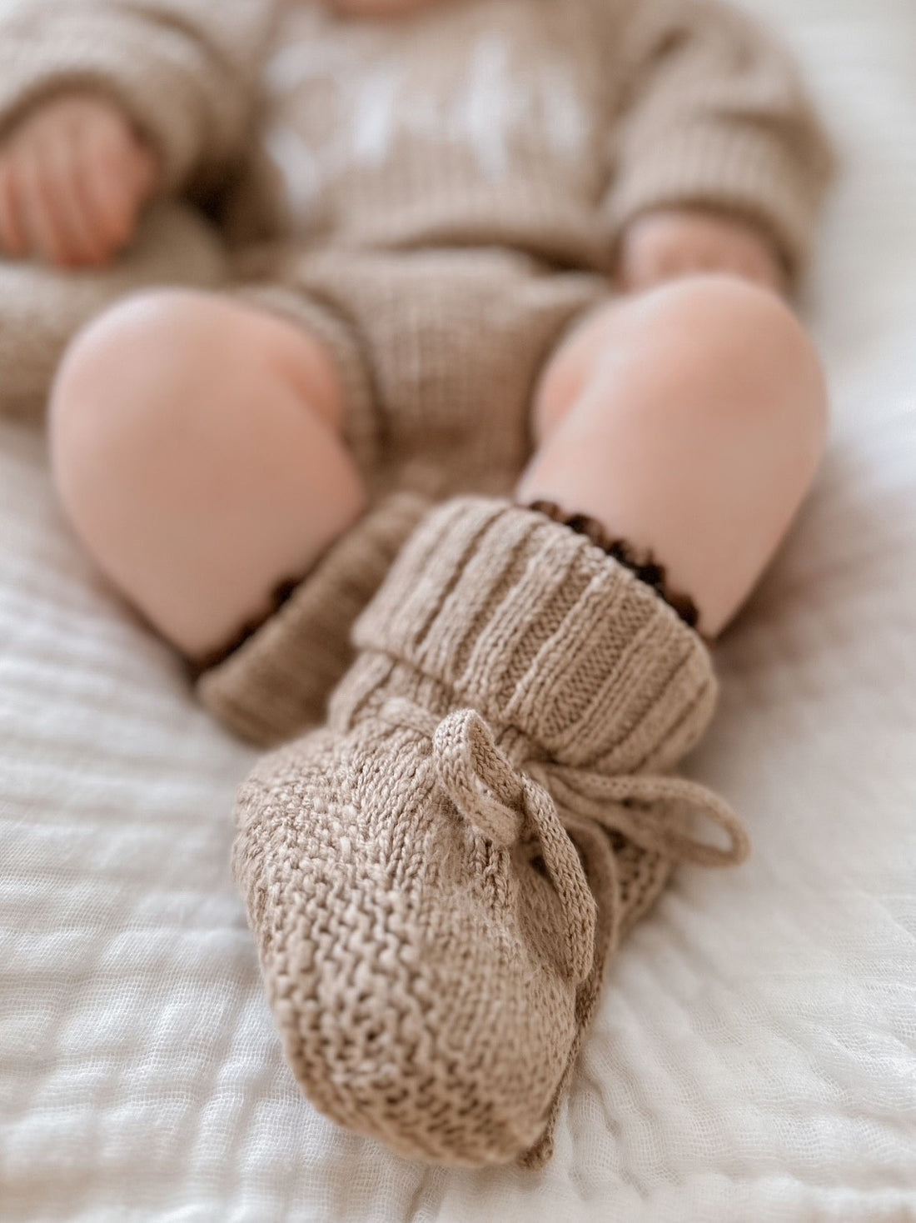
The estimated depth of the point at (x=594, y=825) from the camera is 10.9 in.
The point at (x=354, y=361) sits 14.2 in from the camera.
The knitted bow at (x=573, y=797) sits 10.7 in from the camera.
From the viewpoint of this photo, the ribbed bootie cuff at (x=543, y=637) is 10.8 in away.
The distance of the ribbed bootie cuff at (x=543, y=637) from the knitted bow at (x=573, y=797) is about 1.2 in.
The ribbed sleeve cuff at (x=727, y=186) appears at a camera distance of 15.3 in.
The depth of the point at (x=43, y=193) is 14.6 in.
The point at (x=132, y=371) appears at a camera distance of 12.7 in.
